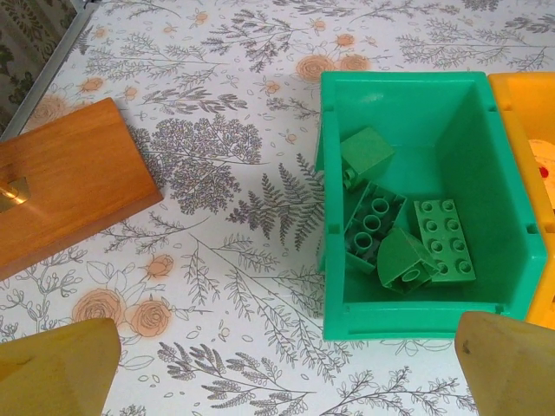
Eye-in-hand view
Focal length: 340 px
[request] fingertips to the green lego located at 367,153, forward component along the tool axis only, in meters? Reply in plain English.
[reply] Along the gripper's pointing direction, the green lego located at 367,153 lies ahead of the fingertips by 0.191 meters.
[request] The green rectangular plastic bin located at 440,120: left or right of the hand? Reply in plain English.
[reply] Horizontally, the green rectangular plastic bin located at 440,120 is offset from the gripper to the right.
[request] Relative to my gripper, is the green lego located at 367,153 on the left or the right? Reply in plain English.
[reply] In the photo, the green lego located at 367,153 is found to the right of the gripper.
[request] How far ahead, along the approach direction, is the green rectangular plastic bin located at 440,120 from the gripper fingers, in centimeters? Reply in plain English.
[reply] The approach depth from the fingertips to the green rectangular plastic bin located at 440,120 is about 20.8 centimeters.
